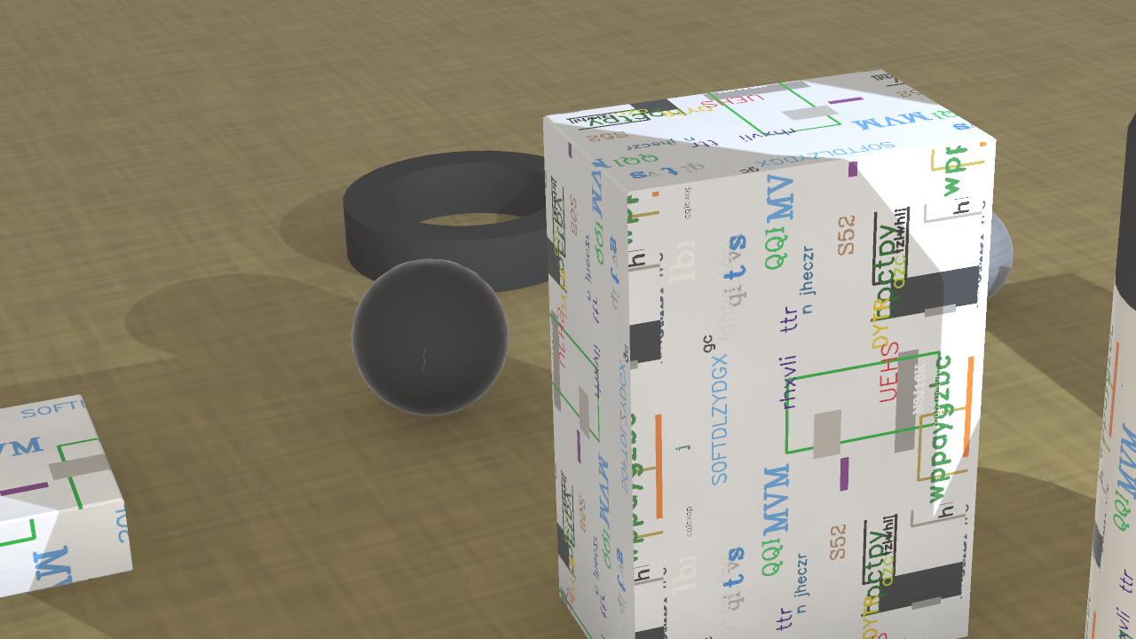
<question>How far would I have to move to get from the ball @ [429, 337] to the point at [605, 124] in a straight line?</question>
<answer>177 millimetres</answer>
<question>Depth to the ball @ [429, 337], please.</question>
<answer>740 millimetres</answer>
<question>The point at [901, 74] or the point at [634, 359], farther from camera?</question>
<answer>The point at [901, 74]</answer>
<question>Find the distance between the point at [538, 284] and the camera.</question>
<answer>882 millimetres</answer>
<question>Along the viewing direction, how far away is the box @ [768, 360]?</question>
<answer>569 millimetres</answer>
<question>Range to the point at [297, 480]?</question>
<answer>732 millimetres</answer>
